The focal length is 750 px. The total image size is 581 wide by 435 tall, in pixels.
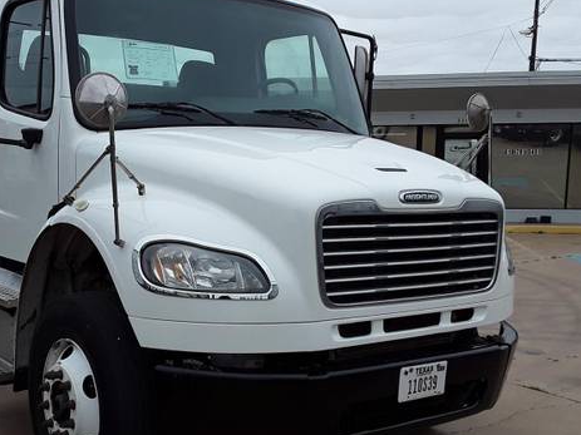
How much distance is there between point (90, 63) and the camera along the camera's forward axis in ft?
12.4

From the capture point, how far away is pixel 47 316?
3382 mm

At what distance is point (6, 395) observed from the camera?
4954 mm

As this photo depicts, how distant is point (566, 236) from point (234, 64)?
49.7 ft

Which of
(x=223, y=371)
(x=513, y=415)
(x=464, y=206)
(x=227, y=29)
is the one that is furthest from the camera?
(x=513, y=415)

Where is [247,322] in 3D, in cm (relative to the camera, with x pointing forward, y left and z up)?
(282, 16, -40)

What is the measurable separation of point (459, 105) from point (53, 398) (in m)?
17.3

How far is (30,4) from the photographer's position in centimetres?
415

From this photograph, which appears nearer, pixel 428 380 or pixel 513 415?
pixel 428 380

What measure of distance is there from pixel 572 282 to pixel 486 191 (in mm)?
7765

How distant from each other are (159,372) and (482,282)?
62.7 inches

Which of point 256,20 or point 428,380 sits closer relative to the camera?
point 428,380

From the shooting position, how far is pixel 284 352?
2.90 metres

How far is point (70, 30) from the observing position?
3.80m

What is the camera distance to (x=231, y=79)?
13.5 feet

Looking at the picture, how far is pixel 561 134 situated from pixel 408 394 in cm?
1753

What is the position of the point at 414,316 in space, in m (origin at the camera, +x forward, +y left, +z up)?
(3.29, -0.53, -0.43)

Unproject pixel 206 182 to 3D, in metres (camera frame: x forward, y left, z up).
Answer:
(3.15, 0.35, 0.15)

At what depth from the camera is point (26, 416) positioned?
4564 mm

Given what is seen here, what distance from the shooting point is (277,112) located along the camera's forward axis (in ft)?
13.7

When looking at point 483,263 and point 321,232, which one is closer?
point 321,232

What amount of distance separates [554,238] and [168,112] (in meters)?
14.8

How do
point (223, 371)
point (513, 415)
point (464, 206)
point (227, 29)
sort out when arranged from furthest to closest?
point (513, 415) → point (227, 29) → point (464, 206) → point (223, 371)
